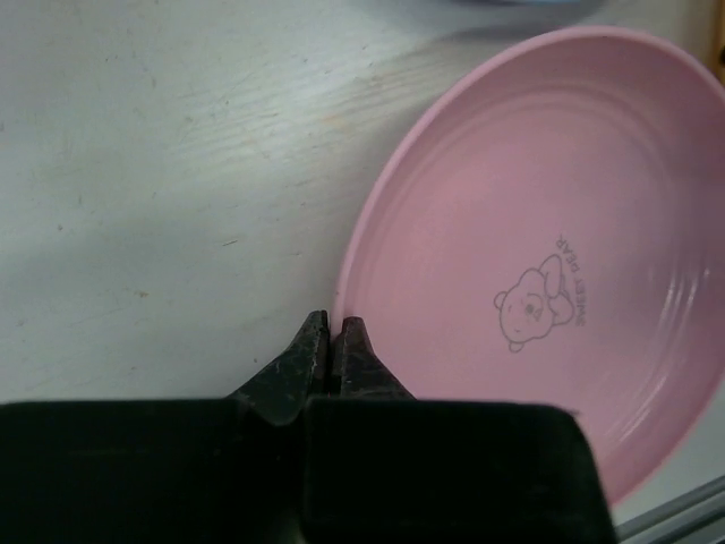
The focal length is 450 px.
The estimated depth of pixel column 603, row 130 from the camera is 6.9 inches.
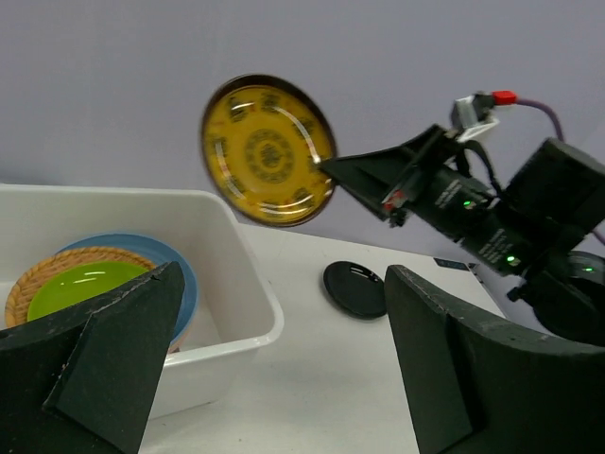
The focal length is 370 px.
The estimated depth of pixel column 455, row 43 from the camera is 25.5 inches.
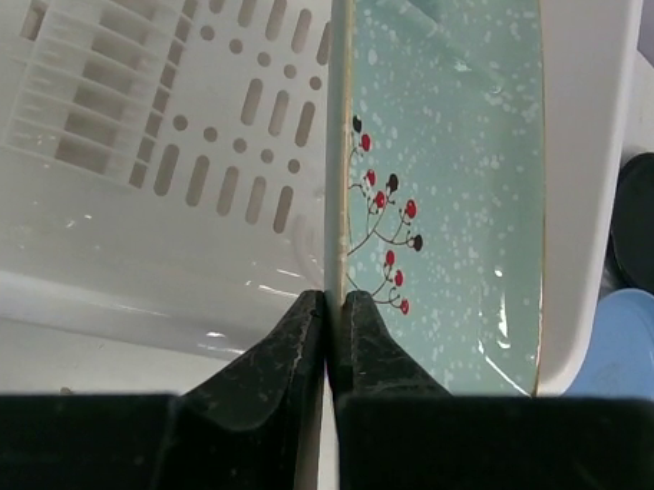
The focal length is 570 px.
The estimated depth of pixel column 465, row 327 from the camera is 8.1 inches.
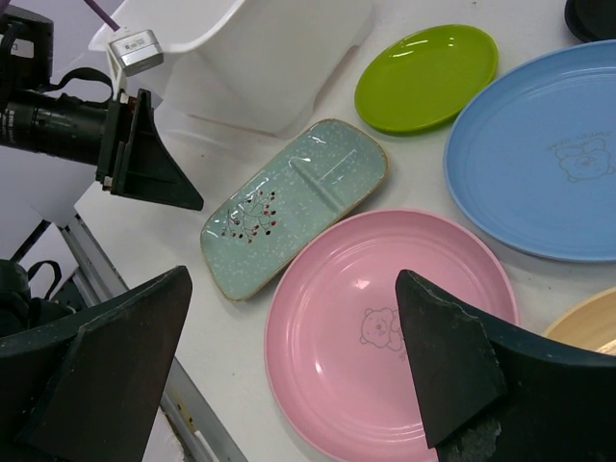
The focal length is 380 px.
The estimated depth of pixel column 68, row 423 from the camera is 3.0 inches.
